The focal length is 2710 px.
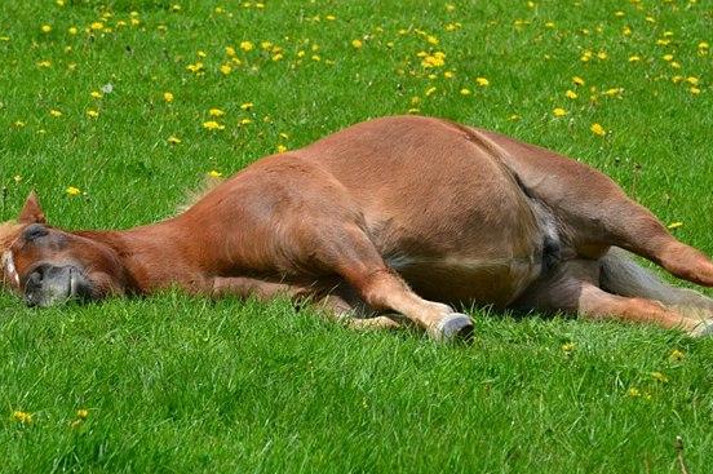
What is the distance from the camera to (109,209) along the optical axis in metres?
17.2

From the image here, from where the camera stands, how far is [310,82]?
78.0 ft

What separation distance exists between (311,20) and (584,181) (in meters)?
12.9

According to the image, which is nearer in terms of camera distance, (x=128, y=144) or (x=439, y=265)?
(x=439, y=265)

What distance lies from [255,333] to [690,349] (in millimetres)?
1980

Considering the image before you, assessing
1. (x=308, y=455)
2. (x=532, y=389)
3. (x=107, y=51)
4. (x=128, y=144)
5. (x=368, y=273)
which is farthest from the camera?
(x=107, y=51)

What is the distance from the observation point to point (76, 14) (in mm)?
26973

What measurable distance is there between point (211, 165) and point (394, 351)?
8.16 meters

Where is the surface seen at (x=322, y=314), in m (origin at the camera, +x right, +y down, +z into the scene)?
(-0.17, 0.37, 13.09)

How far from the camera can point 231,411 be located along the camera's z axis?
10.0m

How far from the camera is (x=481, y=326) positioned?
13061 mm

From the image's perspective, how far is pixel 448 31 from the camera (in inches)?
1069

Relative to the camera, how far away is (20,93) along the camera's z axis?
73.2ft

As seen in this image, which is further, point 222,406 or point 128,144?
point 128,144

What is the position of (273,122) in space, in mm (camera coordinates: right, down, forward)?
(-670, -925, 21774)

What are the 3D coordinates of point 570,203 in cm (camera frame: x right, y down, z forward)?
(117, -18, 1477)

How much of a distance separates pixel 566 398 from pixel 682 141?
1083 centimetres

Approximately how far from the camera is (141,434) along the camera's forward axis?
9.04 meters

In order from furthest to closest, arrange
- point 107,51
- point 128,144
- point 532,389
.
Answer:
point 107,51 → point 128,144 → point 532,389

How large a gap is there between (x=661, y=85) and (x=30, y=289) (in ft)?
37.6

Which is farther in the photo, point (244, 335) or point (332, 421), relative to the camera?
point (244, 335)

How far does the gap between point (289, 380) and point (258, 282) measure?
3.14m

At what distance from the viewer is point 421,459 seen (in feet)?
29.7
